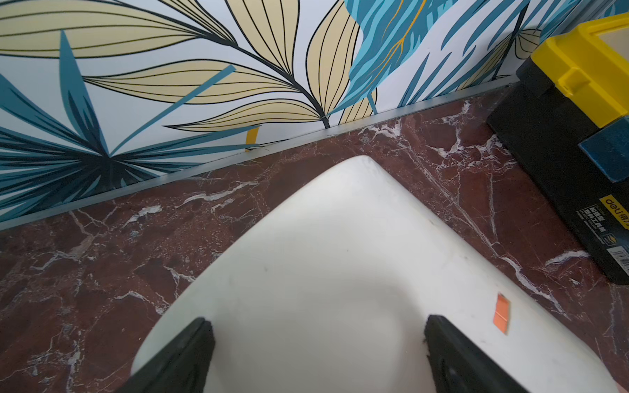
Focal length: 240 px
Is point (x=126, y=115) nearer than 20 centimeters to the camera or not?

Nope.

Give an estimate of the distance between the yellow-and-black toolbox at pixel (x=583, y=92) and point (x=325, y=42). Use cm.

That's roughly 37 centimeters.

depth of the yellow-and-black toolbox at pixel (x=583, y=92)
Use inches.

Looks like 13 inches.

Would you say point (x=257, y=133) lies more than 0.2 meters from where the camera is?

Yep.

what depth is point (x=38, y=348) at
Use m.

About 0.30 meters from the camera.

